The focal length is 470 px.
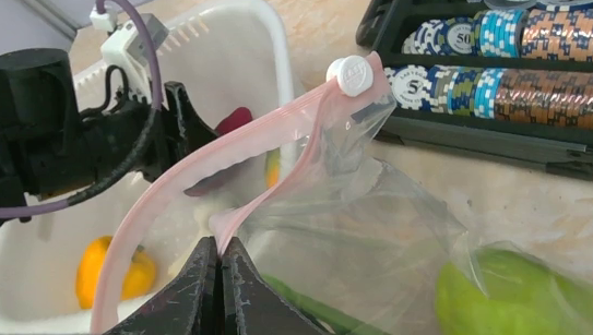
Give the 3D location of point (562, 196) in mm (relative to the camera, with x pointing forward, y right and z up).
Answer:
(369, 192, -22)

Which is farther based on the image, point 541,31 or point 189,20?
point 189,20

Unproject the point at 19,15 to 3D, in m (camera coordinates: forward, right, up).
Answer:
(0.853, -0.535, 0.294)

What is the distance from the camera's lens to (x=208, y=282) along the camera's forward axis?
10.3cm

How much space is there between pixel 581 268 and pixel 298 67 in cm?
34.4

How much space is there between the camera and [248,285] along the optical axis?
3.98 inches

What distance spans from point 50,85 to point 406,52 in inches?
12.00

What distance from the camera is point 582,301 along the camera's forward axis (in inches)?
12.28

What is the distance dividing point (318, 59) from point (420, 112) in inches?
7.37

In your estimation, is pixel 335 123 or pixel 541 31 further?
pixel 541 31

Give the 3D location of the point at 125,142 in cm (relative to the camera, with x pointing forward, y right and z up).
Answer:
(37.6, -14.2, 2.1)

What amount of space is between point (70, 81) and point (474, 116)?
0.303m

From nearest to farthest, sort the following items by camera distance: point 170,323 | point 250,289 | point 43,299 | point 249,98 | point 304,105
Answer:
point 170,323 → point 250,289 → point 304,105 → point 43,299 → point 249,98

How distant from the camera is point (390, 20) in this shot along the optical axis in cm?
45.1

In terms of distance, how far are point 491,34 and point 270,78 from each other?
209 mm

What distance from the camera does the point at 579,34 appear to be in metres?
0.348

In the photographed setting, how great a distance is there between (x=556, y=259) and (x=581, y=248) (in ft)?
0.056

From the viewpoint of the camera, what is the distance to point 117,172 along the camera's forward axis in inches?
13.96

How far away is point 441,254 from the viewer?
34.7 cm

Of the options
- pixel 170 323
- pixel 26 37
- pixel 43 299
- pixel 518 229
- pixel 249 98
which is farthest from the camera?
pixel 26 37

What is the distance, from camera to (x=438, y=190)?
0.414 metres

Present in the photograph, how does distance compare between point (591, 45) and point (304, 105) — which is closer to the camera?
point (304, 105)

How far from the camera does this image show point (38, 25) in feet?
2.915
